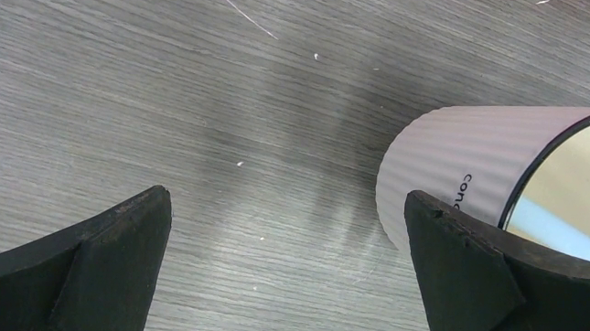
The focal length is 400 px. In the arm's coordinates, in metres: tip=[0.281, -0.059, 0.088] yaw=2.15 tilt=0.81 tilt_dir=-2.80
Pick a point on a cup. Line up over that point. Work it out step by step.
Cup: at (462, 152)
Where the gripper would land: (258, 170)
Error right in the picture ≈ 0.067 m
Error up in the picture ≈ 0.016 m
Picture right, in the arm's axes = (cos(yaw), sin(yaw)) = (cos(2.15), sin(2.15)) = (-0.547, 0.837)
Picture up, in the arm's axes = (-sin(yaw), cos(yaw)) = (-0.837, -0.547)
Move = error right × picture right + error up × picture up = 0.067 × (-0.547, 0.837) + 0.016 × (-0.837, -0.547) = (-0.050, 0.047) m
Goal = tip + move = (0.281, -0.059) + (-0.050, 0.047) = (0.231, -0.012) m
Distance to move = √((-0.050)² + 0.047²) = 0.069 m
Already lined up (within 0.02 m)? 0.069 ≥ 0.02, so no
